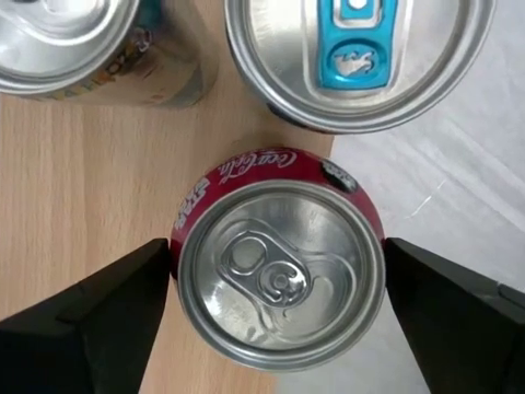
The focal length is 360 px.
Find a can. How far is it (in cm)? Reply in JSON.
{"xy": [278, 235], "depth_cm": 9.3}
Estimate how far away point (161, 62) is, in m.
0.098
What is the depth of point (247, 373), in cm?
24.3
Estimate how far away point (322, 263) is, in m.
0.094
